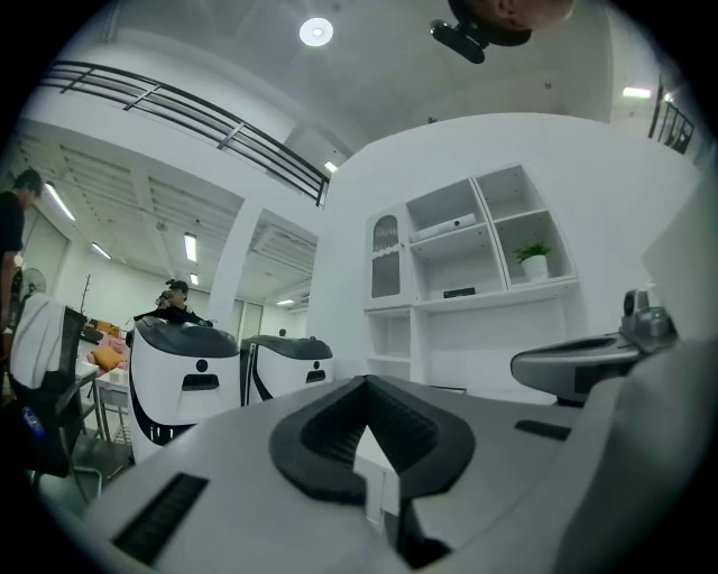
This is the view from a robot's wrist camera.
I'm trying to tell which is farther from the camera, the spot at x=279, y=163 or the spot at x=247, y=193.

spot at x=279, y=163

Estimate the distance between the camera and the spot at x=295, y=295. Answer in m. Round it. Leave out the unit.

4.8

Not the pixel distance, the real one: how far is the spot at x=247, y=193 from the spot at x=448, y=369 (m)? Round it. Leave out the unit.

2.3

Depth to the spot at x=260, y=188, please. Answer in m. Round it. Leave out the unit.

1.6

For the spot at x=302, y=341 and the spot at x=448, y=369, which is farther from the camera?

spot at x=302, y=341

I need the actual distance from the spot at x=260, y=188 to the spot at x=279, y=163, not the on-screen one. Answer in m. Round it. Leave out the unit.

0.8

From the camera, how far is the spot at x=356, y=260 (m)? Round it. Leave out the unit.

1.5

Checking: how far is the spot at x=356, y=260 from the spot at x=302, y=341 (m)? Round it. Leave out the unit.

0.8

